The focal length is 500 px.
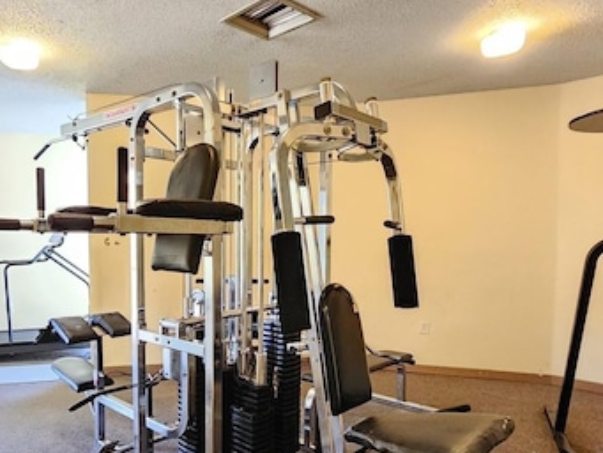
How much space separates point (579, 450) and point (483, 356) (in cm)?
149

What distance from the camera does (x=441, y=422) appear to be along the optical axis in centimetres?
167

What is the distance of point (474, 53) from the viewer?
363cm

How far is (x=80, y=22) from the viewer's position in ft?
8.93

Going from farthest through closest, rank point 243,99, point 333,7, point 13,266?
1. point 13,266
2. point 243,99
3. point 333,7

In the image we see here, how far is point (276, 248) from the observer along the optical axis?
1.74 m

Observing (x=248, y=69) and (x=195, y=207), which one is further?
(x=248, y=69)

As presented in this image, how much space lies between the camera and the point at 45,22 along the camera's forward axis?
8.82 ft

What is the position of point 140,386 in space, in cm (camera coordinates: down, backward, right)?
(76, -222, -77)

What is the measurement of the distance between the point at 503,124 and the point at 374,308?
1.87 metres

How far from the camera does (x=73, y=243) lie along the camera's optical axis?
5.90 meters

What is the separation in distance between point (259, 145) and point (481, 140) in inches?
102

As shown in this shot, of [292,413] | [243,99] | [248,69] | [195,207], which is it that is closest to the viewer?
[195,207]

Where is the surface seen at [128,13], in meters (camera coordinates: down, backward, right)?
(-1.12, -2.67, -0.94)

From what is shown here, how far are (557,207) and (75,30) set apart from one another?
152 inches

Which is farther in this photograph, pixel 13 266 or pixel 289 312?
pixel 13 266

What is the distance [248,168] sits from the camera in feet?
8.19

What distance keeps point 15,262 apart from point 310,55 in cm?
375

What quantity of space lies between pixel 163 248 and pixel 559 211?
3593 mm

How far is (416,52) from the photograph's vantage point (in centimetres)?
354

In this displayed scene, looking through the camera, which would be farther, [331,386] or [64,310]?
[64,310]

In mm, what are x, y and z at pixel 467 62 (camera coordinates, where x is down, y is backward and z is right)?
(-1096, -3809, 1096)

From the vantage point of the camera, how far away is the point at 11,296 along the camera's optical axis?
18.1 ft
